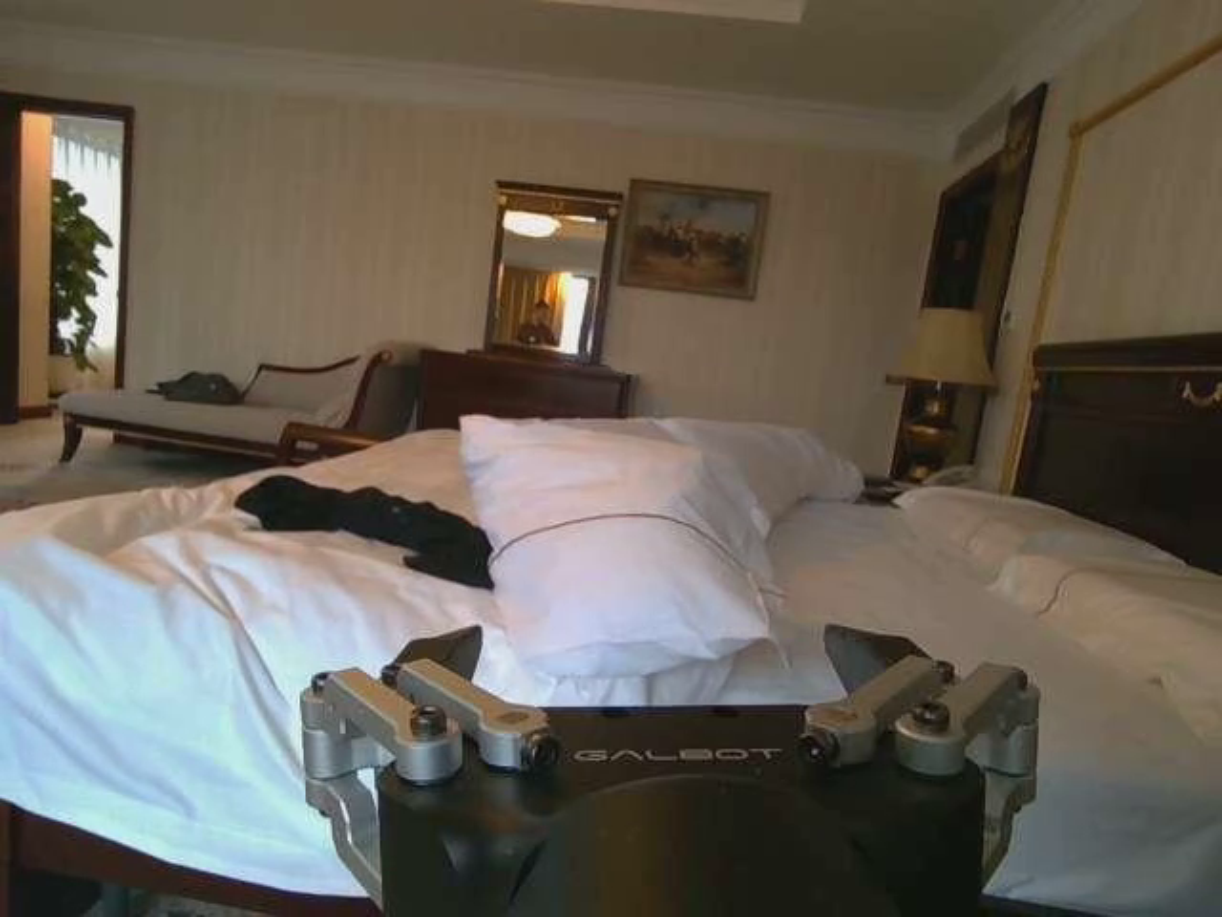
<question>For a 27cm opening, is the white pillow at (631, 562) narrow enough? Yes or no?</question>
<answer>no</answer>
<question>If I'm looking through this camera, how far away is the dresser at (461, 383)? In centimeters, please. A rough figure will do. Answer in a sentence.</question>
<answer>Relative to the camera, the dresser at (461, 383) sits at a depth of 398cm.</answer>
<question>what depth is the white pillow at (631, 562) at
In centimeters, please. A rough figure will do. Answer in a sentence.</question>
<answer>From the lens, the white pillow at (631, 562) is about 83cm away.</answer>
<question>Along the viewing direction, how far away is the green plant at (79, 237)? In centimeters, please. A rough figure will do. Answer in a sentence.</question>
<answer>From where the picture was taken, the green plant at (79, 237) is about 521cm away.</answer>
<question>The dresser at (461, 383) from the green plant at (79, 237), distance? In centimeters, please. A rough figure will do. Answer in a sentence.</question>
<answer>The straight-line distance between the dresser at (461, 383) and the green plant at (79, 237) is 337cm.</answer>
